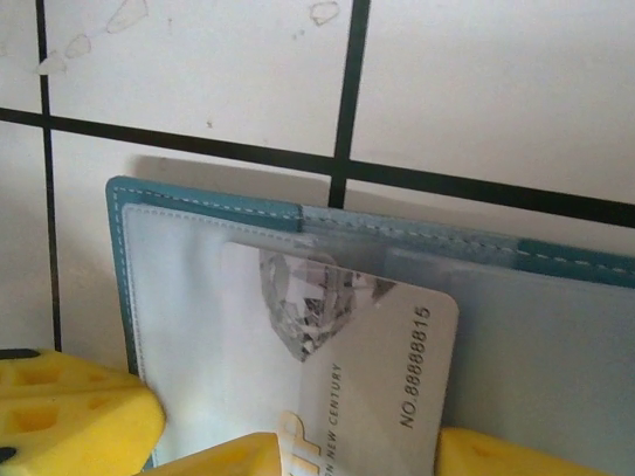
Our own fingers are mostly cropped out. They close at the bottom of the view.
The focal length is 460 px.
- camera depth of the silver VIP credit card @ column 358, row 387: 9 cm
